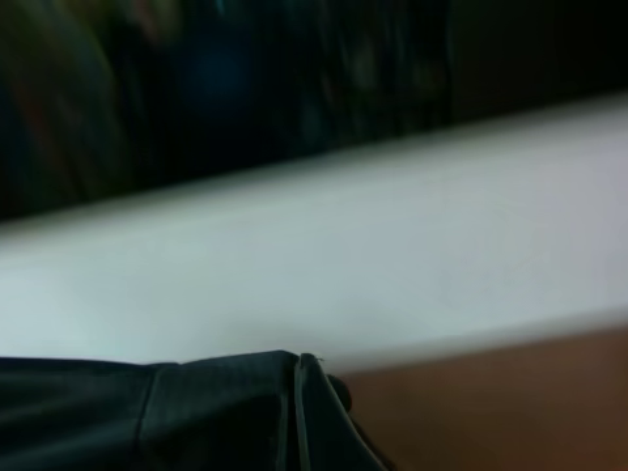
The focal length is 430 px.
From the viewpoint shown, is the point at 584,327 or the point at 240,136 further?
the point at 584,327

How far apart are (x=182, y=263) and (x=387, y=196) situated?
1.123 feet

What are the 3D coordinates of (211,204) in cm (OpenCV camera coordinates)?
(-15.7, -4.7, 63.9)

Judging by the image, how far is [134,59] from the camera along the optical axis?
0.559 metres

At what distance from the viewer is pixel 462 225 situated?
683mm

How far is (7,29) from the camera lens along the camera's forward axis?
531 millimetres

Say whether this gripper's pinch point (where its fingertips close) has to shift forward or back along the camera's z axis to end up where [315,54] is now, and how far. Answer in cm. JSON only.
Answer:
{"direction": "forward", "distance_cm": 47.8}

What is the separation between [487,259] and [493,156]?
177 mm

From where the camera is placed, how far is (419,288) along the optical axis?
0.733 meters

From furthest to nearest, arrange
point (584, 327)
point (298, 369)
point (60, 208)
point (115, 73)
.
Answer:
point (584, 327)
point (60, 208)
point (115, 73)
point (298, 369)

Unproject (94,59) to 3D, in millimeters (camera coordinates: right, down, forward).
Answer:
(-298, -239, 555)

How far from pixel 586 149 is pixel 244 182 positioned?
509 millimetres

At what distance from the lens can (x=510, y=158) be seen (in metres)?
0.639

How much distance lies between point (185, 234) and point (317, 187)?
219 millimetres

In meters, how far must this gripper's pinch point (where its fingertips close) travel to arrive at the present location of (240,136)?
0.563

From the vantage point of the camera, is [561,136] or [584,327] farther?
[584,327]

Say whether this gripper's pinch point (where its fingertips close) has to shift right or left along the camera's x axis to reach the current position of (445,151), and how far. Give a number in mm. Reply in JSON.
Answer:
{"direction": "right", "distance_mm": 196}

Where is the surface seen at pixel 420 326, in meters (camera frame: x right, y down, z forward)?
(0.190, 0.163, 0.771)

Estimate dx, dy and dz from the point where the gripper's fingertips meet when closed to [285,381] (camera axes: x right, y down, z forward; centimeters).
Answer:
(0.0, -0.6, -1.3)

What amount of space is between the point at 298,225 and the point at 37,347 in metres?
0.530

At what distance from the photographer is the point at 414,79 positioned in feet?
1.960

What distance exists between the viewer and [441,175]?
2.111ft

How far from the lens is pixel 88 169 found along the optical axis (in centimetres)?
62.7

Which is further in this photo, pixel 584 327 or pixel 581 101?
pixel 584 327

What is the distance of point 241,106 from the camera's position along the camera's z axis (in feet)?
1.962

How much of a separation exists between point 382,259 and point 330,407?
2.100 ft

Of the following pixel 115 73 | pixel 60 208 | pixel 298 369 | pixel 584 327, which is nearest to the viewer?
pixel 298 369
